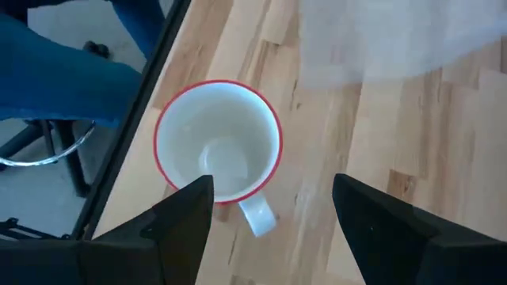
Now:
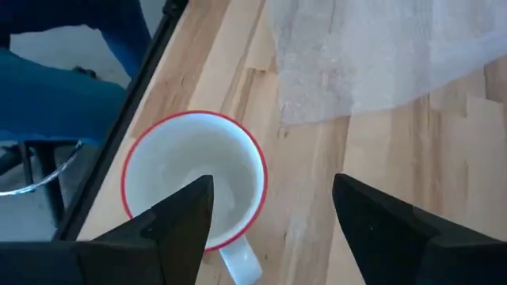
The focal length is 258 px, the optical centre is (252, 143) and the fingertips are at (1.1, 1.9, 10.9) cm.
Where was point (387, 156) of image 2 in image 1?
[396, 126]
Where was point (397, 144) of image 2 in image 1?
[406, 115]
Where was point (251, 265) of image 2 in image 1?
[266, 217]
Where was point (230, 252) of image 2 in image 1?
[247, 205]
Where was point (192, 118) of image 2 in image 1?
[213, 87]
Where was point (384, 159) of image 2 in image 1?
[393, 129]
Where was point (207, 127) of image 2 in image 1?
[226, 96]
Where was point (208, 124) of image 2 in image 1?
[227, 94]
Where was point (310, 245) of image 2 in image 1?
[319, 208]
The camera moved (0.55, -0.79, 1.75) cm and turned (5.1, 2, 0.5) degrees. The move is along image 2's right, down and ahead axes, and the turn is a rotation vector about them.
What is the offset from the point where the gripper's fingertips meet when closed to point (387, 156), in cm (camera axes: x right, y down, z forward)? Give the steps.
Same point in image 1: (396, 126)
Lens distortion: small
Without the rotation = (396, 126) rotated by (-5.1, -2, -0.5) degrees = (384, 148)
Shift in y = 148 - 156 = -8 px, too small to triangulate
Depth by eye: about 27.5 cm
Right of the camera = (x - centre x) * depth / focal length = (387 - 252) * 27.5 / 258 = 14.4 cm
Down from the camera = (y - centre y) * depth / focal length = (156 - 143) * 27.5 / 258 = 1.4 cm
Offset = (right, down, depth) - fingertips = (14.4, 1.4, 27.5) - (1.1, 1.9, 10.9) = (13.3, -0.5, 16.6) cm
Between the fingers? no
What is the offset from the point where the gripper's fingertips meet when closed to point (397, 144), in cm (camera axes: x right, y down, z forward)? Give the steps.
Same point in image 1: (406, 115)
Lens distortion: small
Without the rotation = (406, 115) rotated by (-5.1, -2, -0.5) degrees = (393, 137)
Shift in y = 137 - 144 = -7 px, too small to triangulate
Depth by eye: about 28.1 cm
Right of the camera = (x - centre x) * depth / focal length = (397 - 252) * 28.1 / 258 = 15.8 cm
Down from the camera = (y - centre y) * depth / focal length = (144 - 143) * 28.1 / 258 = 0.1 cm
Offset = (right, down, depth) - fingertips = (15.8, 0.1, 28.1) - (1.1, 1.9, 10.9) = (14.7, -1.8, 17.2) cm
Between the fingers? no
